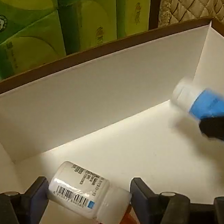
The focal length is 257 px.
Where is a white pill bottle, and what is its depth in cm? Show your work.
Pixel: (86, 194)
Edge pixels: (52, 177), (124, 212)
Span in pixels = √((124 − 52)² + (212 − 177)²) = 80 px
True span ≈ 4.6 cm
Distance from the camera = focal length × true span ÷ span in pixels = 257 × 4.6 ÷ 80 = 14.8 cm
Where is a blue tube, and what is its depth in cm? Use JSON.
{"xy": [210, 104], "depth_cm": 18.6}
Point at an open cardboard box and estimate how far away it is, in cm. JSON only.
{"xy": [62, 64], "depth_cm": 19.8}
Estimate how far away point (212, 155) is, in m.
0.267
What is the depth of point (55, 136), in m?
0.263
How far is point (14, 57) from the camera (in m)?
0.212
